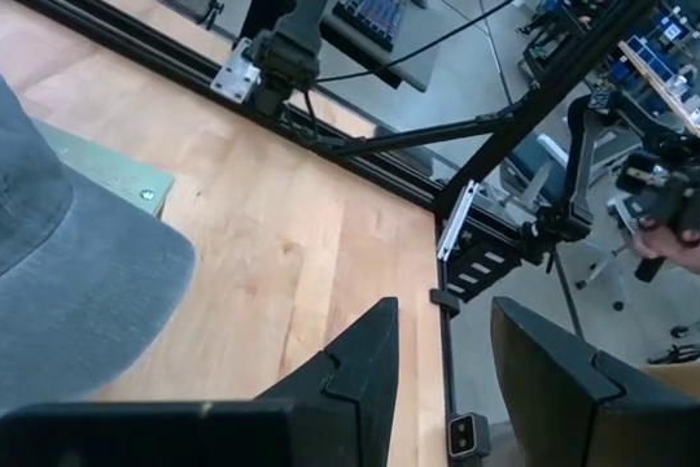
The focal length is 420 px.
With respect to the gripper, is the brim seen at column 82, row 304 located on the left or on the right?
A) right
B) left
B) left
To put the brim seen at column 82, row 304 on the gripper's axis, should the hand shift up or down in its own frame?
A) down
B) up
A) down
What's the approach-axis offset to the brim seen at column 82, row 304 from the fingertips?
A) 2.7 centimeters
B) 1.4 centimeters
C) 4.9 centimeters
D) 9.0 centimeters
D) 9.0 centimeters
